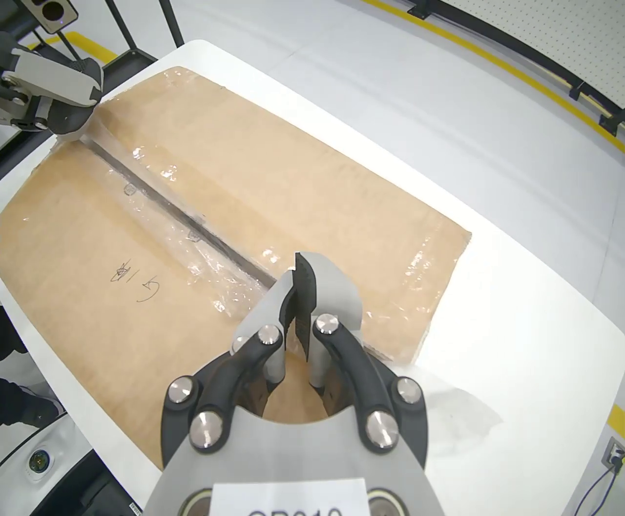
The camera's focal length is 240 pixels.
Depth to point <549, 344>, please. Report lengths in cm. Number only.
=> 30.8
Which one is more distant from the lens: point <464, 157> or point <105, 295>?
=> point <464, 157>
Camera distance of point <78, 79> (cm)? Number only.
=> 14.5
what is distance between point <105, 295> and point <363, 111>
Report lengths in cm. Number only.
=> 143.3
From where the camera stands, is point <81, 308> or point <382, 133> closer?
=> point <81, 308>
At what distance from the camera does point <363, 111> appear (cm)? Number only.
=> 122.1
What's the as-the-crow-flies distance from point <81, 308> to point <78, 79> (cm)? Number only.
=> 15.6
